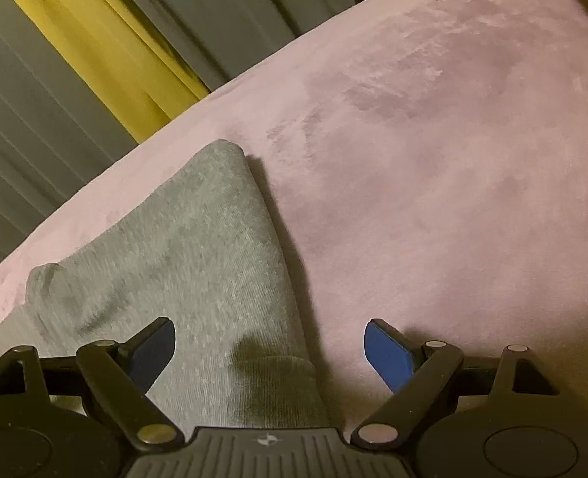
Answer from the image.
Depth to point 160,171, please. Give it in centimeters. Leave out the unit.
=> 43.9
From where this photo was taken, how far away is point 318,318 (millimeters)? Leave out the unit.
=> 219
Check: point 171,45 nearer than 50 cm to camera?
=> No.
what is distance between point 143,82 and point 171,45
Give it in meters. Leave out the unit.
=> 0.153
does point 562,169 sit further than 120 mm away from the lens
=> Yes.
